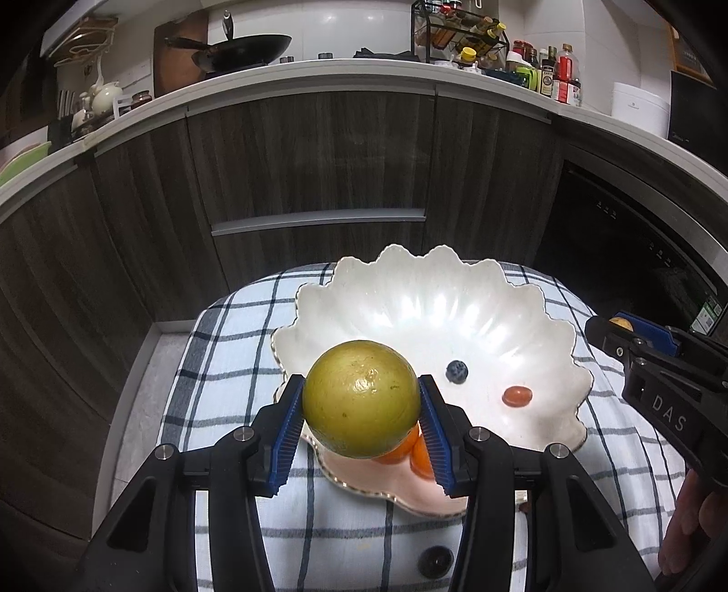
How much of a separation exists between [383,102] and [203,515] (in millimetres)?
740

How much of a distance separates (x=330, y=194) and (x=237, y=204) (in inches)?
9.47

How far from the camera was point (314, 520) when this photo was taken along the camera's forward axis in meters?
0.17

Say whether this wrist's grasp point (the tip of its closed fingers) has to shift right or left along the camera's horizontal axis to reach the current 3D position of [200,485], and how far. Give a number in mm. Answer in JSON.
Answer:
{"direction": "left", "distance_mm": 45}

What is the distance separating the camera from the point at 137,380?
0.73 m

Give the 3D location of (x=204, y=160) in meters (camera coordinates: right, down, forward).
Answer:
(-0.380, -0.363, 0.531)

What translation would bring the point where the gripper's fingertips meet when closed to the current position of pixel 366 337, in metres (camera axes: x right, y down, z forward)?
(0.006, -0.006, 0.169)

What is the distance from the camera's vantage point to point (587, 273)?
554 millimetres

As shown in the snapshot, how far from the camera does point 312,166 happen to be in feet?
1.95

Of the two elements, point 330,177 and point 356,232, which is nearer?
point 330,177

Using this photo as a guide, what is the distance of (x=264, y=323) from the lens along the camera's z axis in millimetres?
319

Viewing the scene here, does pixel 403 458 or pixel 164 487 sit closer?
pixel 164 487

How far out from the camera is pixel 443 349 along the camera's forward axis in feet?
0.95

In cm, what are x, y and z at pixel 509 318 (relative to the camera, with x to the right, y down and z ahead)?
(16.8, 1.0, 28.5)

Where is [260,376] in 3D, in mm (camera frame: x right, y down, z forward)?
(-102, 67, 265)

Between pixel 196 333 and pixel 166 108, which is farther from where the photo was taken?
pixel 166 108

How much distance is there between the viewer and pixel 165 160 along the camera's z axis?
1.645 ft

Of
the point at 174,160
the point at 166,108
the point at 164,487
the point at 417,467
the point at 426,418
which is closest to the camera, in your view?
the point at 164,487

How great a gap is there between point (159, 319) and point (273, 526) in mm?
989

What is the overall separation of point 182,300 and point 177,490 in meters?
0.95

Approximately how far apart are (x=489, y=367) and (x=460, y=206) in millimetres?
564

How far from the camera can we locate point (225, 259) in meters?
0.73

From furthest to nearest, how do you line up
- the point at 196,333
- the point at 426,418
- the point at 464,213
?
the point at 464,213 → the point at 196,333 → the point at 426,418

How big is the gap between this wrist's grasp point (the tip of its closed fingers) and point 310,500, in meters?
0.13

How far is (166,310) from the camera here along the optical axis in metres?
0.83

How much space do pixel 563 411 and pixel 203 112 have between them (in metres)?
0.81

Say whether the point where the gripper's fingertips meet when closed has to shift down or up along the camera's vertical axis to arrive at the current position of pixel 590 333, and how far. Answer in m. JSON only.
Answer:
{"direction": "up", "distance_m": 0.020}
